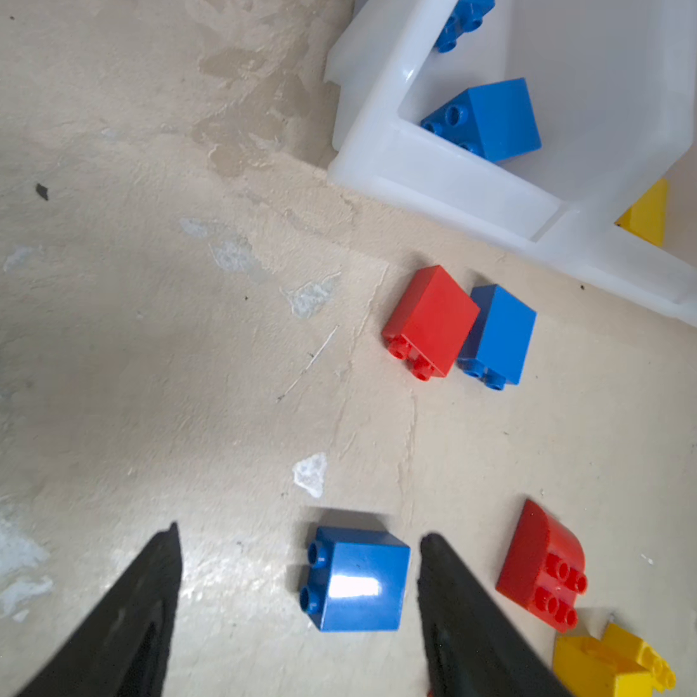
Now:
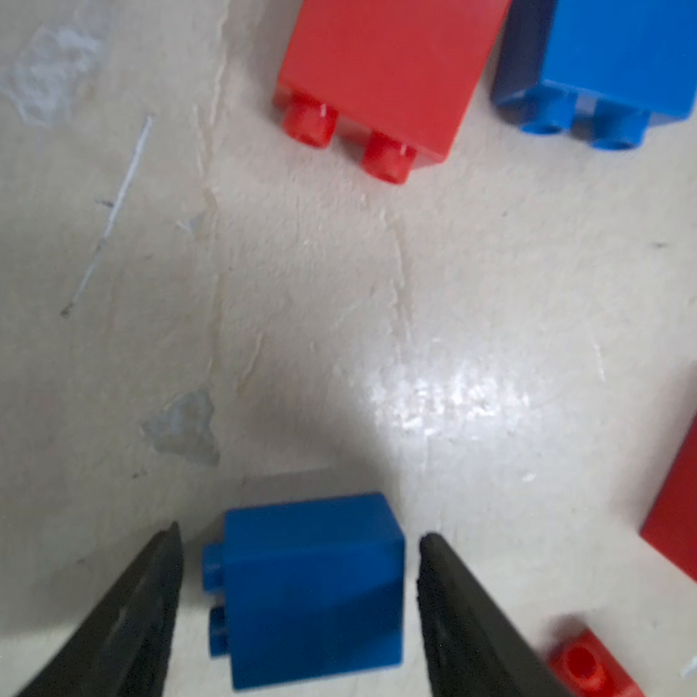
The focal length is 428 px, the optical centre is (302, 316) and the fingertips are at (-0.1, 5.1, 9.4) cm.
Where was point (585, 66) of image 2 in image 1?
[489, 355]
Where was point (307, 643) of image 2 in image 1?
[360, 604]
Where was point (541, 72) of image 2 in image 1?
[476, 354]
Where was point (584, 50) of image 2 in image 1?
[490, 350]
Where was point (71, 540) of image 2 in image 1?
[240, 527]
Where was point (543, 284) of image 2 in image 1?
[464, 439]
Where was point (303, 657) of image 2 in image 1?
[357, 614]
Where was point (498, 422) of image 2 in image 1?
[441, 504]
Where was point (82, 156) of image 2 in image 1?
[308, 333]
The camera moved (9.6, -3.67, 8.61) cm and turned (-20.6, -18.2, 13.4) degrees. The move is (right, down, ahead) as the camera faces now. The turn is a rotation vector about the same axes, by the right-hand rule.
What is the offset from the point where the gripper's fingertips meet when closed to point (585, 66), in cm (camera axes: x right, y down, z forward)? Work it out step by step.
Same point in image 1: (489, 355)
Lens distortion: small
Without the rotation = (489, 355) rotated by (20.6, 18.2, -13.4) degrees = (688, 110)
Shift in x = 688 - 585 = 103 px
Pixels from centre = 688 - 302 = 386 px
Depth = (focal length · move right - pixels from centre · move ahead) / shift = (428 · 9.6 - 386 · 8.61) / 103 = (4108.8 - 3323.46) / 103 = 785.34 / 103 = 7.6 cm
Right of the camera ≈ 5.1 cm
Down from the camera ≈ -4.2 cm
From the fingertips = (right, down, depth) - fingertips = (5.1, -4.2, 7.6) - (-0.1, 5.1, 9.4) = (5.2, -9.3, -1.8) cm
If I closed now, would that point be between the fingertips? no
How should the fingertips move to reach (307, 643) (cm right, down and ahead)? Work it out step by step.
Same point in image 1: (360, 604)
Lens distortion: small
Without the rotation = (360, 604) rotated by (20.6, 18.2, -13.4) degrees = (537, 402)
Shift in y = 402 - 643 = -241 px
Pixels from centre = 402 - 316 = 86 px
Depth = (focal length · move down - pixels from centre · move ahead) / shift = (428 · (-3.67) - 86 · 8.61) / (-241) = (-1570.76 - 740.46) / (-241) = -2311.22 / (-241) = 9.6 cm
Right of the camera ≈ 0.1 cm
Down from the camera ≈ 6.9 cm
From the fingertips = (right, down, depth) - fingertips = (0.1, 6.9, 9.6) - (-0.1, 5.1, 9.4) = (0.2, 1.8, 0.2) cm
If I closed now, would that point be between the fingertips? maybe
